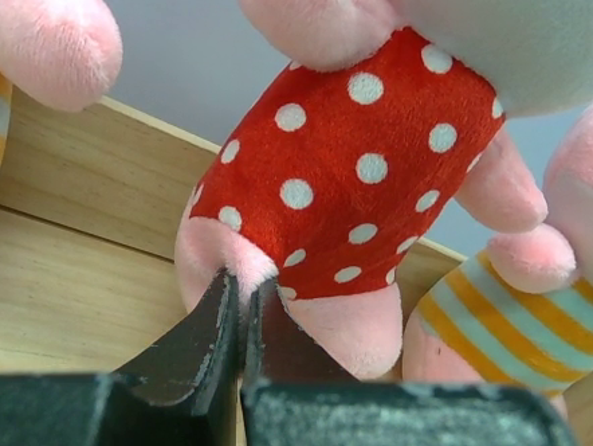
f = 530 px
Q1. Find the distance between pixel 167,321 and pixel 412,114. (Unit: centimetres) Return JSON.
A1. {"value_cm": 11.8}

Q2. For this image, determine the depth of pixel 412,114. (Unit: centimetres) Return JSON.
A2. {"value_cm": 12.9}

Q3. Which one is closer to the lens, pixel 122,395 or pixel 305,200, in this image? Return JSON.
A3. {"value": "pixel 122,395"}

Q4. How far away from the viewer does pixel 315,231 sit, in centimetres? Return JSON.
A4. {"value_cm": 13.7}

